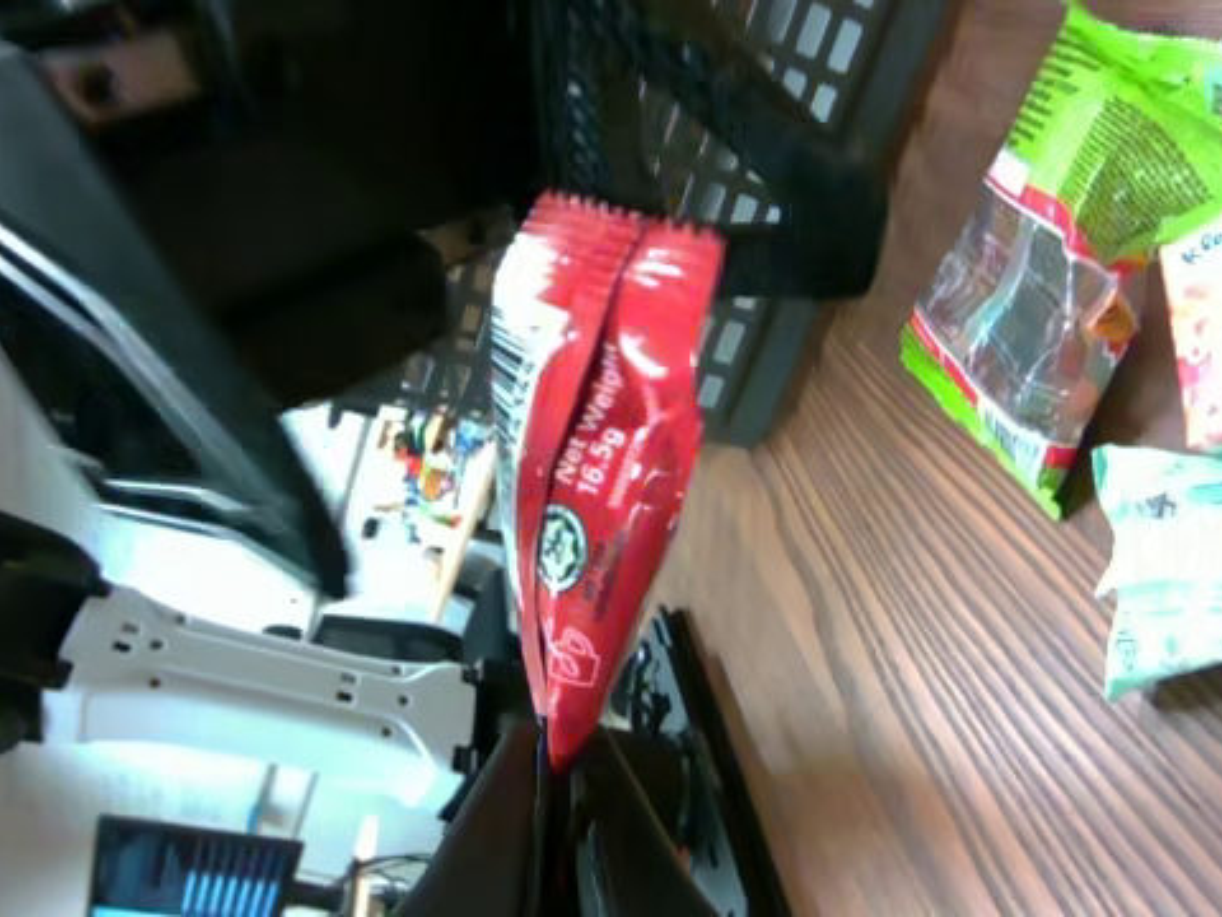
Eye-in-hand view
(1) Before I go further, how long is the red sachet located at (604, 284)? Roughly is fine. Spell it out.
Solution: Fifty-two millimetres
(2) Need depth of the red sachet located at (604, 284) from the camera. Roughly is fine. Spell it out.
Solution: Seventy-two millimetres
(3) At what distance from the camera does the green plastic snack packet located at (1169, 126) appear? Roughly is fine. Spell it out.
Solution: Two hundred sixty-four millimetres
